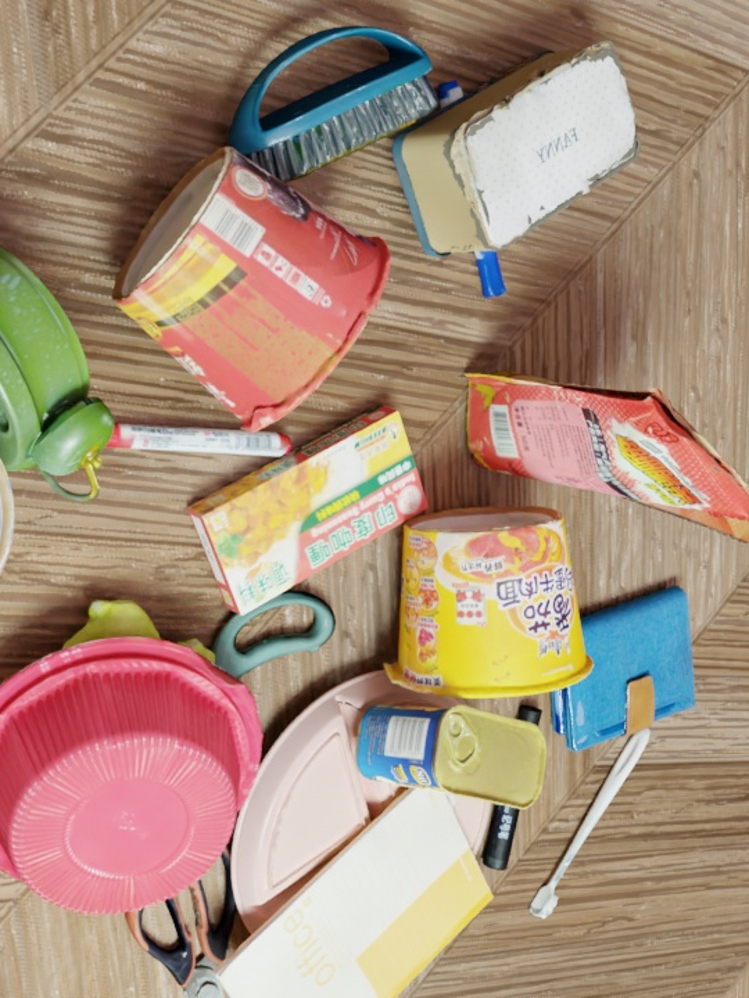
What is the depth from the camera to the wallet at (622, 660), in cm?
101.5
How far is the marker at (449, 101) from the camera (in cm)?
85.6
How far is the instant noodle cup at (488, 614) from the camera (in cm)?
87.0
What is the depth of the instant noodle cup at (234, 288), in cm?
72.8
